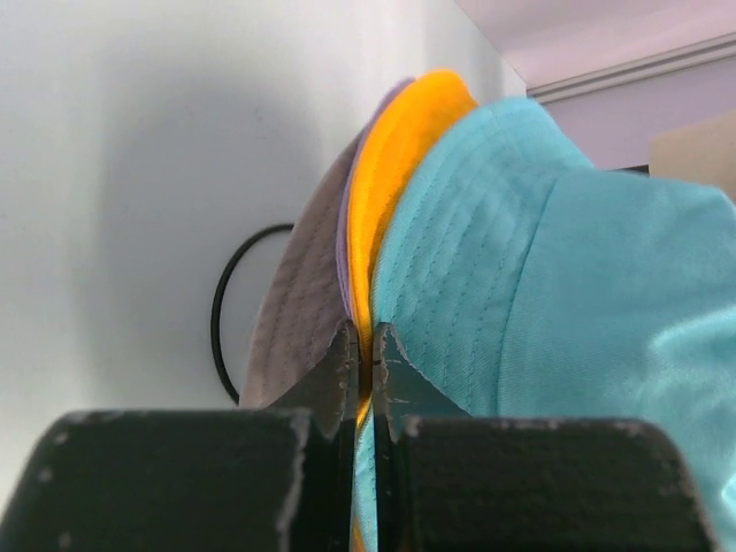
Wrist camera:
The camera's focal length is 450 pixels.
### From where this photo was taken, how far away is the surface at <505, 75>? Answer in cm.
The camera is 73.8 cm from the surface at <505, 75>.

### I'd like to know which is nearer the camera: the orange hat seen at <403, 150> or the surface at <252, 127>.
The orange hat seen at <403, 150> is nearer the lens.

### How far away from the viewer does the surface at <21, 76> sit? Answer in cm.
19.4 cm, roughly.

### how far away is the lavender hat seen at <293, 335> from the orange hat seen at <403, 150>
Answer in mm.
About 80 mm apart.

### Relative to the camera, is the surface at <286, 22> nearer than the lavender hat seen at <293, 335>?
No.

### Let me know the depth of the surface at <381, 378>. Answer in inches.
That's 3.8 in.

